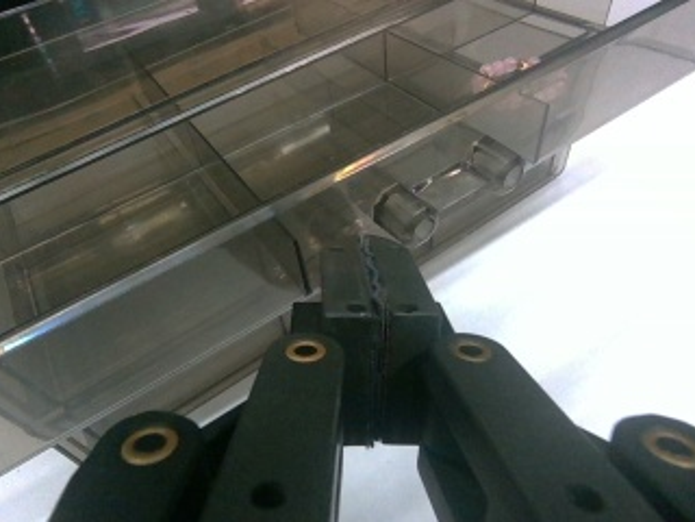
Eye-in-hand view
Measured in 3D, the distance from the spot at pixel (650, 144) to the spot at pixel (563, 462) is 24 cm.
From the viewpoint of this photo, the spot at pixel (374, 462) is 15 cm away.
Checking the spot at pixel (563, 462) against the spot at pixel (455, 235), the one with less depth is the spot at pixel (563, 462).
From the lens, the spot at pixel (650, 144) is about 24 cm away.
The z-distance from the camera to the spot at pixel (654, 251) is 20 cm.
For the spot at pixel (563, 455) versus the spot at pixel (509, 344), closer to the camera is the spot at pixel (563, 455).
